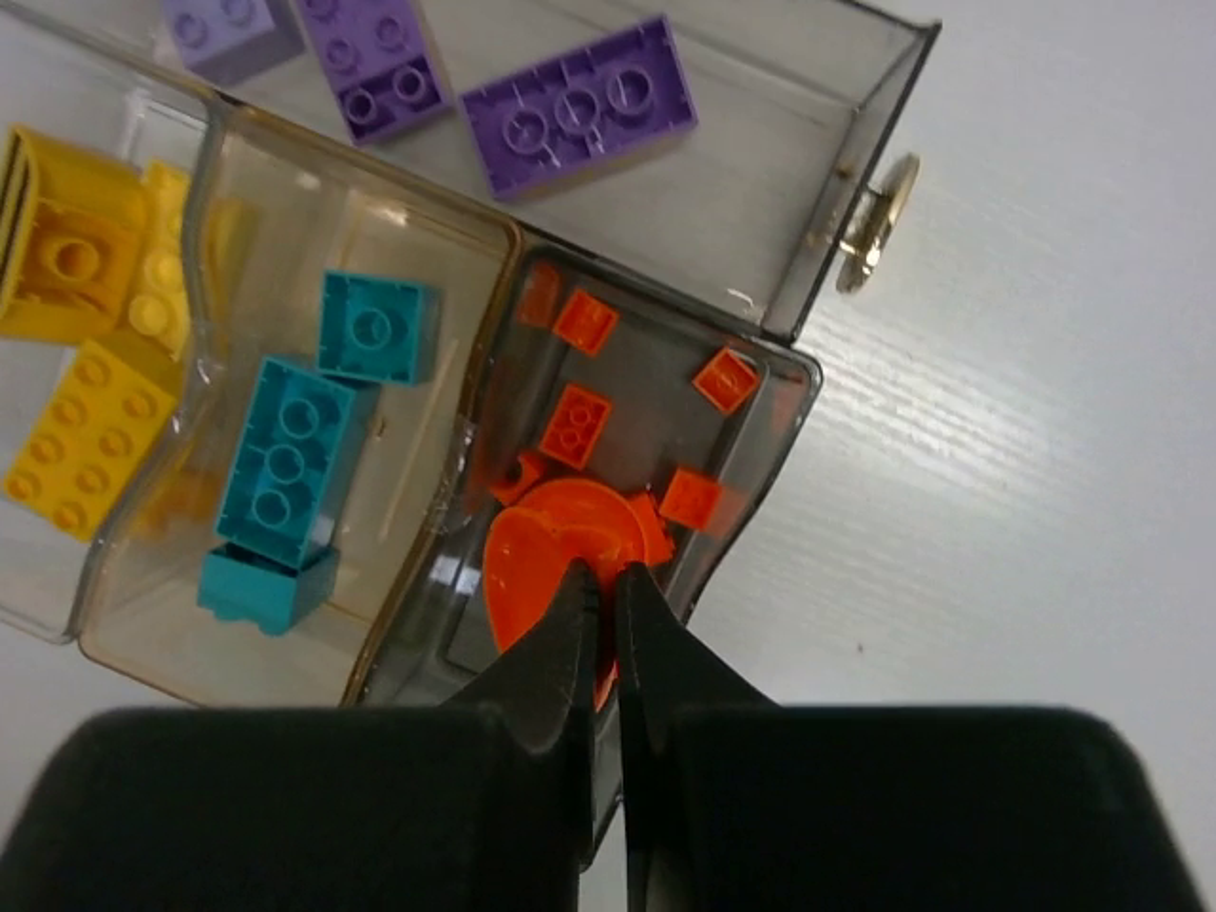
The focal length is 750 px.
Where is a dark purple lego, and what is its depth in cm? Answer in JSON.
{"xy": [576, 113], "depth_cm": 21.8}
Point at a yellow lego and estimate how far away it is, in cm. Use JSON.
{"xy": [107, 413], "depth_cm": 23.0}
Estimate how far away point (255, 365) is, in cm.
24.0
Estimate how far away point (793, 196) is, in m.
0.235
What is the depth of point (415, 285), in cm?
22.5
